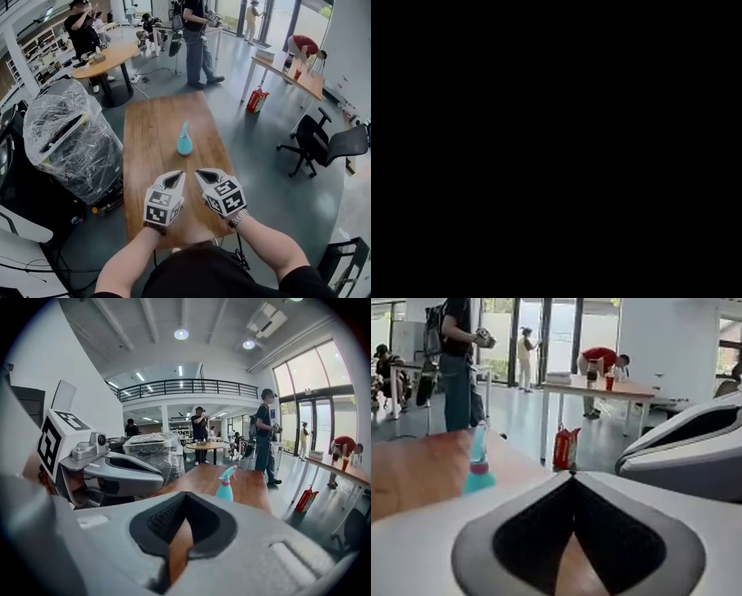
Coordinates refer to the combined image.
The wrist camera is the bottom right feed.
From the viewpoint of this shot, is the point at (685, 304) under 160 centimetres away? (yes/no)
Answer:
No.
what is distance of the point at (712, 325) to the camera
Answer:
320 centimetres.
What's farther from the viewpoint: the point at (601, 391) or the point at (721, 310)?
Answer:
The point at (721, 310).
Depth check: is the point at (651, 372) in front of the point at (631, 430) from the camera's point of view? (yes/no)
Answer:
No.
